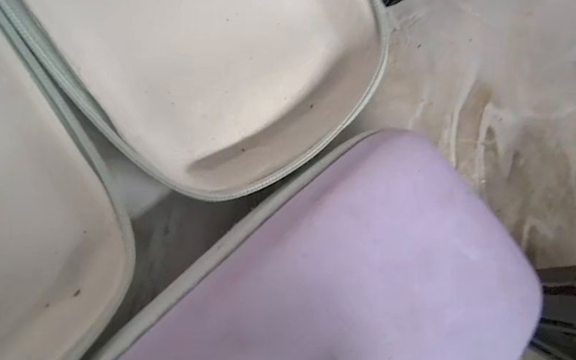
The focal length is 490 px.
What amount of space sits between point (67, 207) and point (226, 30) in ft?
0.225

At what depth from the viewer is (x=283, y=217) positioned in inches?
5.10

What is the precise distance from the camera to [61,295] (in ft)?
0.418

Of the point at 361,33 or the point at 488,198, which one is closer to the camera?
the point at 361,33

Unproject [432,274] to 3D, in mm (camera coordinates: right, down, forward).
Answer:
(39, 24, 138)

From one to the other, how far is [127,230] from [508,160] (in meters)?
0.166

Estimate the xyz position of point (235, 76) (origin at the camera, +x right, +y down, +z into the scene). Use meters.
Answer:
(-0.017, -0.030, 0.151)

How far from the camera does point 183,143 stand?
0.479 ft

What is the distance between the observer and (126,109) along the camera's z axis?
0.140m

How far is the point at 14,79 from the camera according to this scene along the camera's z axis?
129mm

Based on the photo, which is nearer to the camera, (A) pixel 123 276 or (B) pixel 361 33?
(A) pixel 123 276

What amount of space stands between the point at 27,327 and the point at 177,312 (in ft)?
0.141

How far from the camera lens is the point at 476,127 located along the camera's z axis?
0.213 metres

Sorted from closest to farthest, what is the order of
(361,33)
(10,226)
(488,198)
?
(10,226) → (361,33) → (488,198)

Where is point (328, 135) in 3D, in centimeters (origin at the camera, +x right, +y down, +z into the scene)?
(1.1, -1.3, 14.7)

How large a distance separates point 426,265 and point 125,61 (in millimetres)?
104

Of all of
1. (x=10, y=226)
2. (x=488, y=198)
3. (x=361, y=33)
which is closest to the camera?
(x=10, y=226)

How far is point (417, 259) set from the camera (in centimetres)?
13.7

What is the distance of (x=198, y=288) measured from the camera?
0.120m

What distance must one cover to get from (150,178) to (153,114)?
0.019 m

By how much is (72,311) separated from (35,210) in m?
0.027

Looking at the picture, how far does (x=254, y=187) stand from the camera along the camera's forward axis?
0.143 m
